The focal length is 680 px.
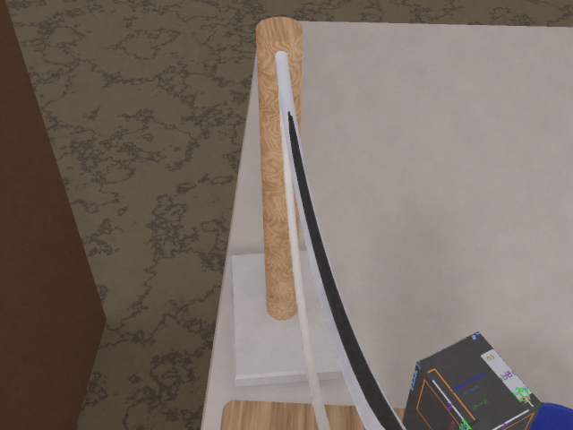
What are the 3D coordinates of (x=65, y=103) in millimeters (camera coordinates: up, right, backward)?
(331, -655, -2026)

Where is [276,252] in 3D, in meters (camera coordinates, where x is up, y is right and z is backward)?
(-0.027, -0.008, -0.503)

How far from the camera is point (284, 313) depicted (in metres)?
0.555

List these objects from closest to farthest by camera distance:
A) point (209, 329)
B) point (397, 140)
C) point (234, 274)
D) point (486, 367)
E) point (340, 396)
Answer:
1. point (486, 367)
2. point (340, 396)
3. point (234, 274)
4. point (397, 140)
5. point (209, 329)

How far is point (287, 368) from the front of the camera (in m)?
0.530

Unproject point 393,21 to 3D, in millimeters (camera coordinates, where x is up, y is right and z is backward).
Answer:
(665, 369, -2354)

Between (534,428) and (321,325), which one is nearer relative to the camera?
(534,428)

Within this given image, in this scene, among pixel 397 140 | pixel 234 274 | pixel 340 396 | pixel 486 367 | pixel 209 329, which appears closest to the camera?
pixel 486 367

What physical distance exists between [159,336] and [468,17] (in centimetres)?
160.3

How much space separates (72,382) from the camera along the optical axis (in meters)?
1.274

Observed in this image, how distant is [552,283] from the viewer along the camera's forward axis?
0.610 metres

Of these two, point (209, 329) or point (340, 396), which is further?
point (209, 329)

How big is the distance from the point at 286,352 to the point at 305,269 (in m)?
0.088

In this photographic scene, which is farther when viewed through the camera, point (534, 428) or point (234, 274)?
point (234, 274)

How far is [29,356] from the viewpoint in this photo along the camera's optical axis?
3.505ft

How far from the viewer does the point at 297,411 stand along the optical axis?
1.709 ft

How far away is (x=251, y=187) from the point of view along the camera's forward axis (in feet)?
2.294

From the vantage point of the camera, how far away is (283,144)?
0.395m

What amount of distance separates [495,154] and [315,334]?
317 mm

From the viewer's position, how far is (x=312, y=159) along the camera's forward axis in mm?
731

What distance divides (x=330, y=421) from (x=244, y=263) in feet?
0.527

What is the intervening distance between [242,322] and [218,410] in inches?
2.89

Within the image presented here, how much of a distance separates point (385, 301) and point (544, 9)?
215.0 centimetres
